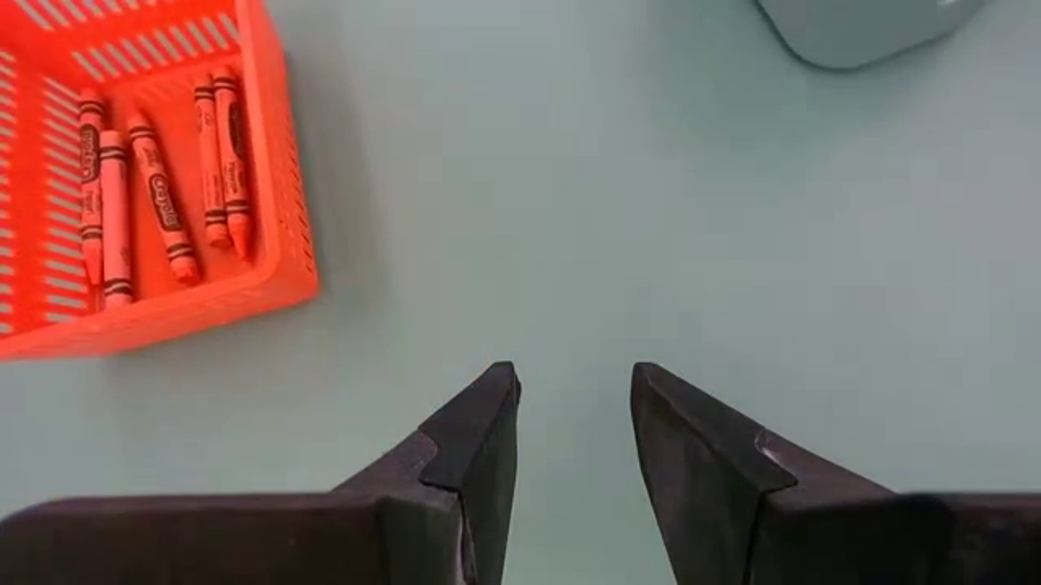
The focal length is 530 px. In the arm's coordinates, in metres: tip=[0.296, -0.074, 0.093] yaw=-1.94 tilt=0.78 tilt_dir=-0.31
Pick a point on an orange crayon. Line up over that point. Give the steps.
Orange crayon: pixel (230, 106)
Where the gripper would land: (570, 453)
Gap right in the picture ≈ -0.146 m
Gap up in the picture ≈ 0.146 m
Picture right, in the arm's axes = (cos(yaw), sin(yaw)) = (cos(-1.94), sin(-1.94)) = (-0.361, -0.933)
Picture up, in the arm's axes = (-sin(yaw), cos(yaw)) = (0.933, -0.361)
Move = gap right * picture right + gap up * picture up = -0.146 * (-0.361, -0.933) + 0.146 * (0.933, -0.361) = (0.189, 0.084) m
Target = tip + move = (0.296, -0.074) + (0.189, 0.084) = (0.485, 0.010) m
Distance to move = sqrt(0.189^2 + 0.084^2) = 0.207 m
Lined up before the move (within 0.02 m)? 0.207 >= 0.02, so no
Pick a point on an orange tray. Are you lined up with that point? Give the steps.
Orange tray: pixel (127, 47)
Where the gripper would land: (570, 453)
Gap right in the picture ≈ -0.190 m
Gap up in the picture ≈ 0.170 m
Picture right, in the arm's axes = (cos(yaw), sin(yaw)) = (cos(-1.94), sin(-1.94)) = (-0.361, -0.933)
Picture up, in the arm's axes = (-sin(yaw), cos(yaw)) = (0.933, -0.361)
Move = gap right * picture right + gap up * picture up = -0.190 * (-0.361, -0.933) + 0.170 * (0.933, -0.361) = (0.227, 0.116) m
Target = tip + move = (0.296, -0.074) + (0.227, 0.116) = (0.523, 0.042) m
Distance to move = sqrt(0.227^2 + 0.116^2) = 0.255 m
Lined up (within 0.02 m)? 0.255 >= 0.02, so no
